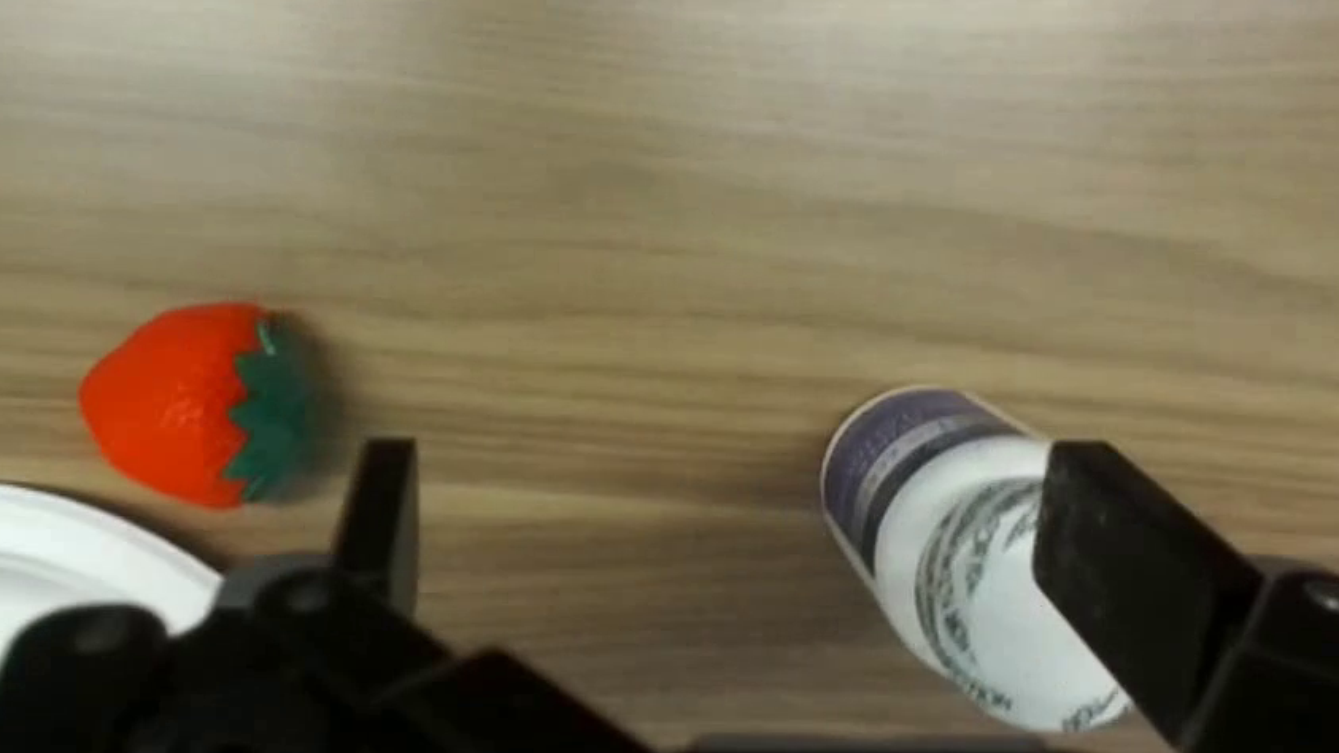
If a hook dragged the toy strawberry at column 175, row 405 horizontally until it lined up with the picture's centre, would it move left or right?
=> Right
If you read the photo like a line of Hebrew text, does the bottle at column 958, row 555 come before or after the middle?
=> Before
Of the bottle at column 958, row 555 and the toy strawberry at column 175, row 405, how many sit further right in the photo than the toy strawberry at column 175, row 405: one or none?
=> One
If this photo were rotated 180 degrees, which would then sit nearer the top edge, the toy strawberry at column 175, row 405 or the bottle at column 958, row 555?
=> The bottle
